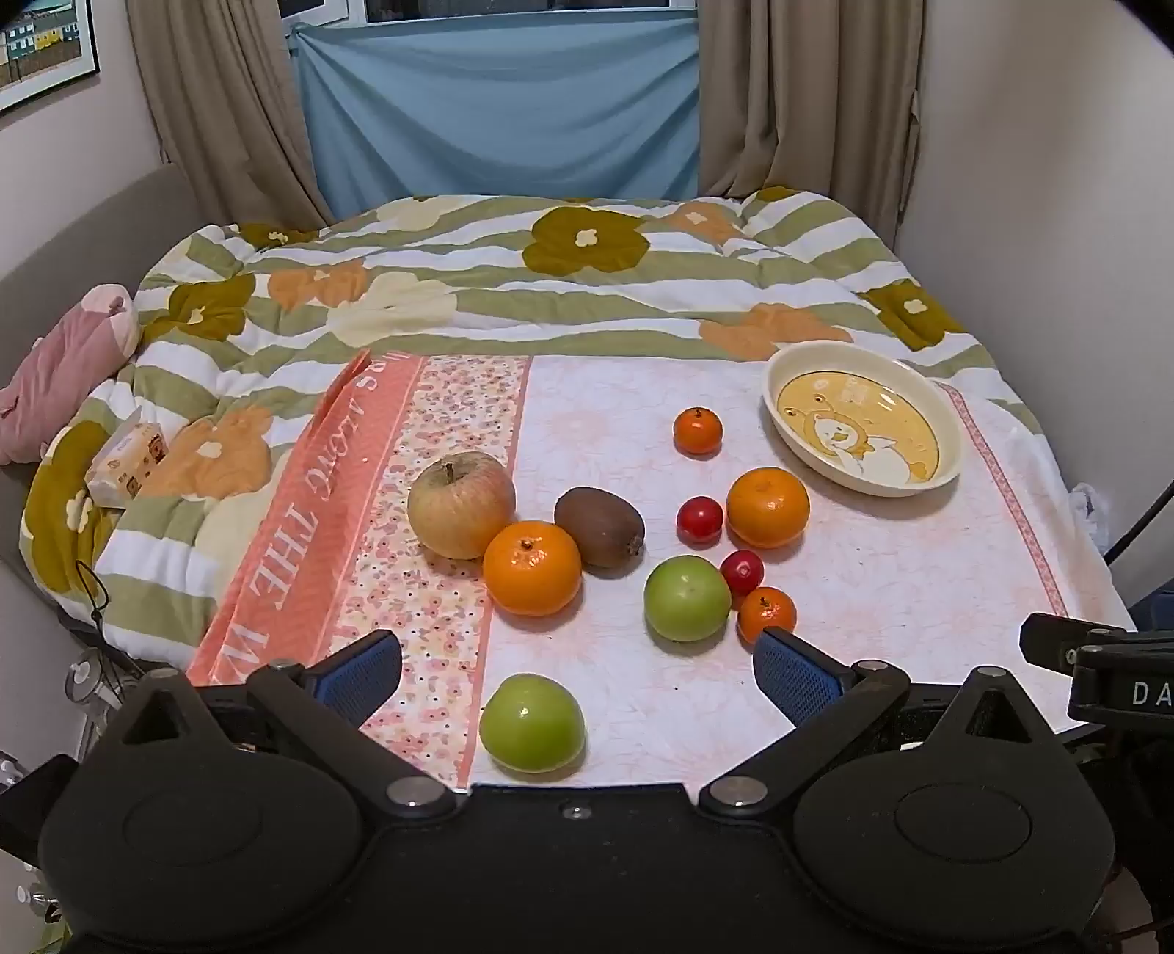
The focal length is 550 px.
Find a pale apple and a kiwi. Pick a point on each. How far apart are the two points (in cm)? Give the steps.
Pale apple: pixel (462, 501), depth ≈ 33.1 cm
Kiwi: pixel (601, 521), depth ≈ 34.8 cm
Gap across the image ≈ 8.6 cm
Depth gap = 34.8 − 33.1 = 1.7 cm
Straight-line distance = √(gap across the image² + depth gap²) = √(8.6² + 1.7²) = 8.8 cm
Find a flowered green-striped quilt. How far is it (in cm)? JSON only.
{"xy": [250, 316], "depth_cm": 90.8}
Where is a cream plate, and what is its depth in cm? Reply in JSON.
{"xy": [862, 419], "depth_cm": 44.8}
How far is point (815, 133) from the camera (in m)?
1.04
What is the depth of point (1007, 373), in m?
0.94
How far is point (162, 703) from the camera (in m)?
0.07
